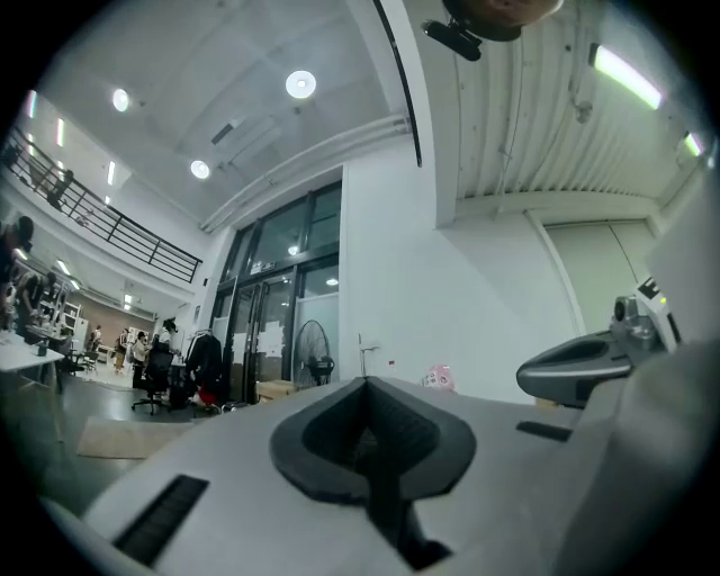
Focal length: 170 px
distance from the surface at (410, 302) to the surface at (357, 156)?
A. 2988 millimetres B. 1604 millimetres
A
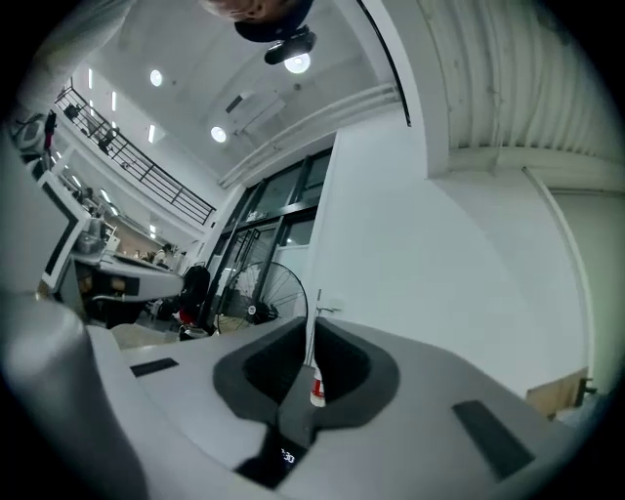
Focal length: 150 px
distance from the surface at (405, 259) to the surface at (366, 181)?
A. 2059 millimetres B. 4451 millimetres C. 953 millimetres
C
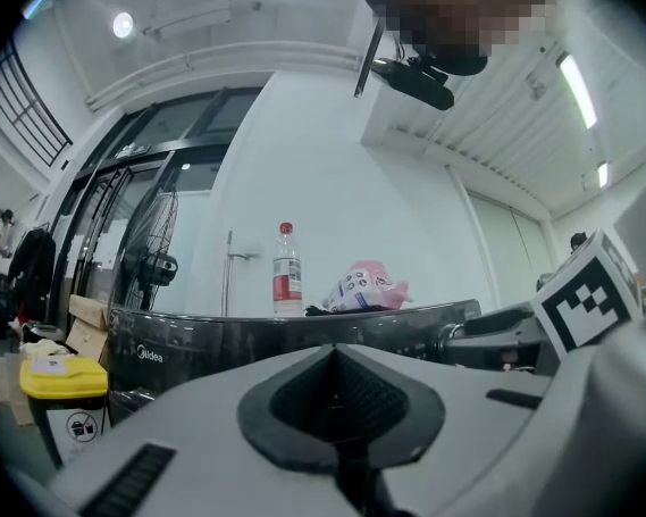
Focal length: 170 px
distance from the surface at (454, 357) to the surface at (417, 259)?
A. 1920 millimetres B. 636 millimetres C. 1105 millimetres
C
